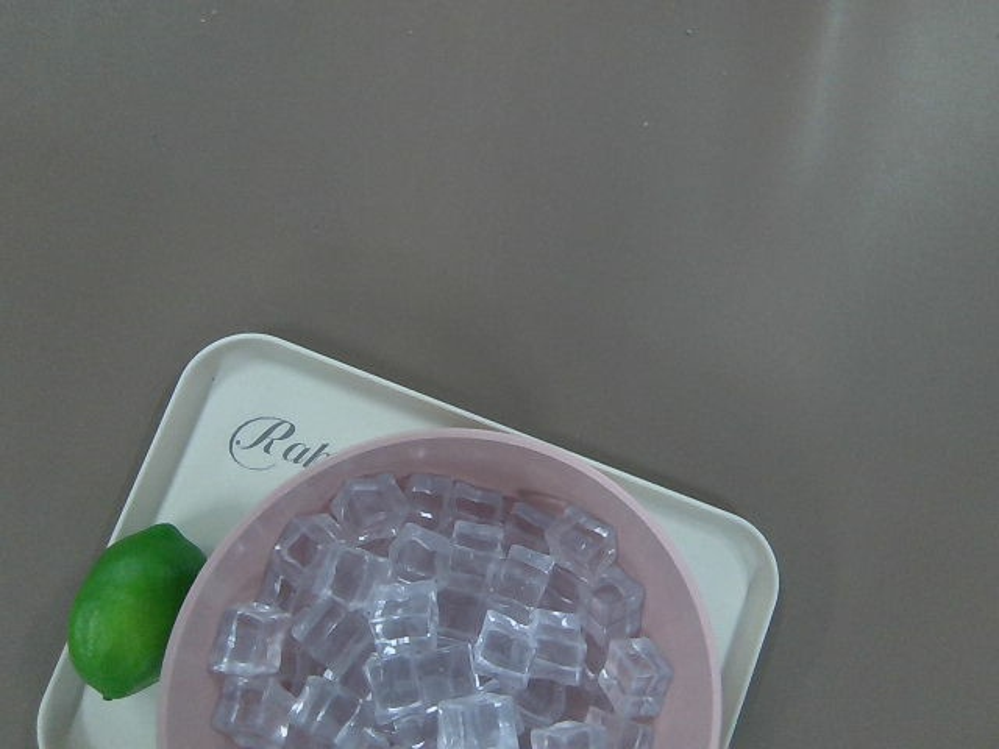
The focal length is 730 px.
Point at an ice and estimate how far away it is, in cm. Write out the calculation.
Location: (252, 631)
Endpoints: (241, 675), (259, 604)
Span in pixels = √((259 - 241)² + (675 - 604)²) = 73 px
Real span ≈ 2.7 cm
Distance = focal length · real span / span in pixels = 730 · 2.7 / 73 = 27.0 cm
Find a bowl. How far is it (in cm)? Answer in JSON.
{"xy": [519, 467], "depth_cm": 29.6}
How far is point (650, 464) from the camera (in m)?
0.370
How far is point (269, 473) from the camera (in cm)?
34.9
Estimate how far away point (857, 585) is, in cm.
37.6
